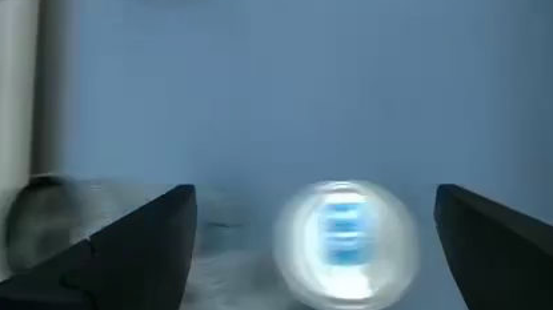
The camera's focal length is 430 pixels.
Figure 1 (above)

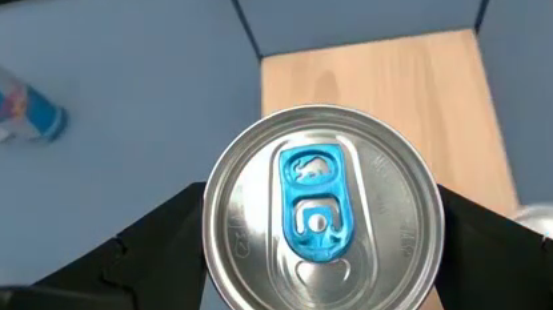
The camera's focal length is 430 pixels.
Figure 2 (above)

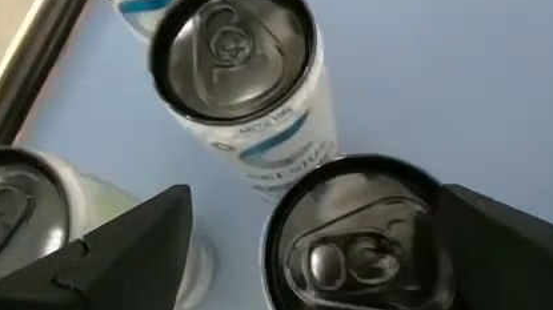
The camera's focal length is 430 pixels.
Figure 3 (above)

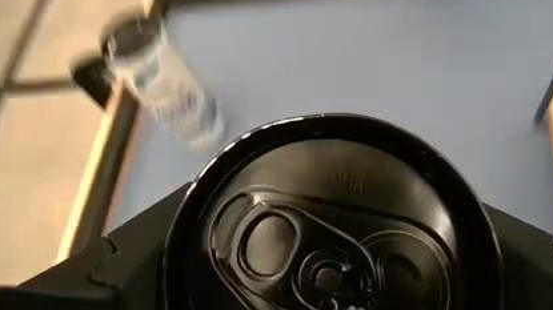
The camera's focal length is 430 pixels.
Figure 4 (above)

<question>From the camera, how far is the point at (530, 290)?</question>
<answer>6.9 cm</answer>
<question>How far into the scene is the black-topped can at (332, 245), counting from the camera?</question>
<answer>7.9 cm</answer>
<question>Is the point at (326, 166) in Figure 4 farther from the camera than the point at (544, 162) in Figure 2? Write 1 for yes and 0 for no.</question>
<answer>0</answer>
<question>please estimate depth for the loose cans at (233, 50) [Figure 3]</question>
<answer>13.7 cm</answer>
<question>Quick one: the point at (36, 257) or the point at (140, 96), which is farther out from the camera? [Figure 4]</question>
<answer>the point at (36, 257)</answer>
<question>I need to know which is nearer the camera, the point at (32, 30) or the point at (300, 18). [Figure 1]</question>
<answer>the point at (300, 18)</answer>
